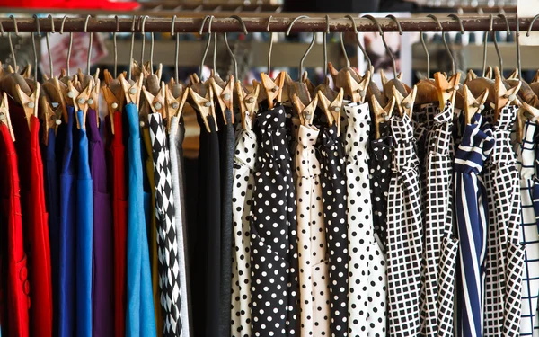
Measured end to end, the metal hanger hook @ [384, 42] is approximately 0.1 meters.
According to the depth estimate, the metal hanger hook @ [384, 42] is 1.3 meters from the camera.
